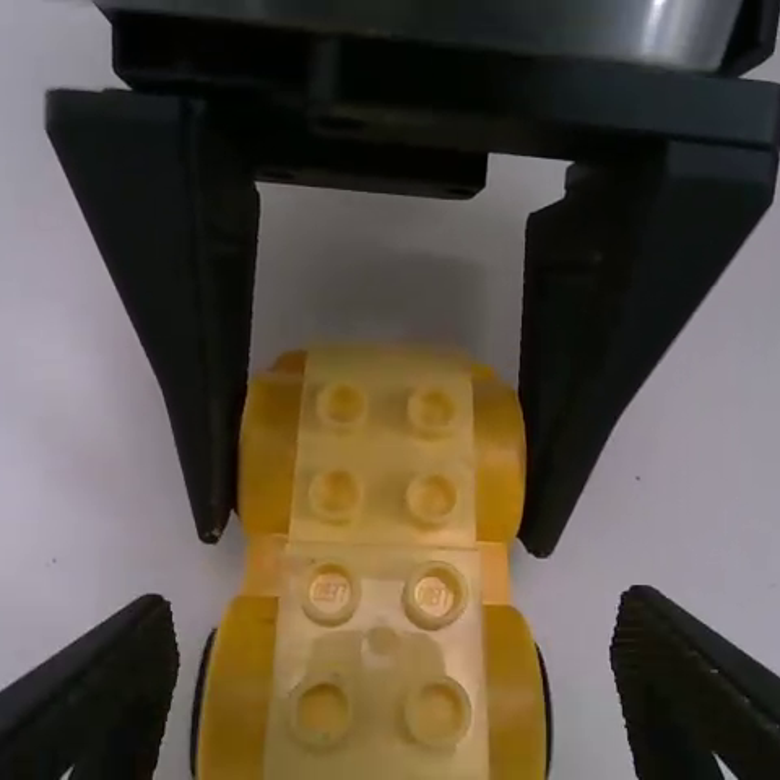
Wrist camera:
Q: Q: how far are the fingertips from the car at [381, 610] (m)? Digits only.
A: 0.005
